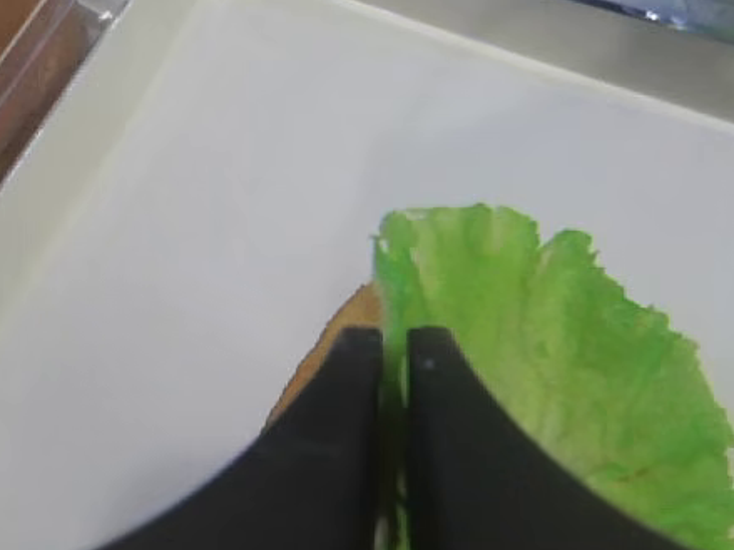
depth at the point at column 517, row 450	8.3 cm
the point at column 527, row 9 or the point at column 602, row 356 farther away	The point at column 527, row 9
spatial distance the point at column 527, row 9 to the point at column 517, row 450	17.0 cm
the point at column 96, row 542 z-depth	24.7 cm
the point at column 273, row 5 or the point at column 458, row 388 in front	The point at column 458, row 388
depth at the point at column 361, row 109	25.8 cm
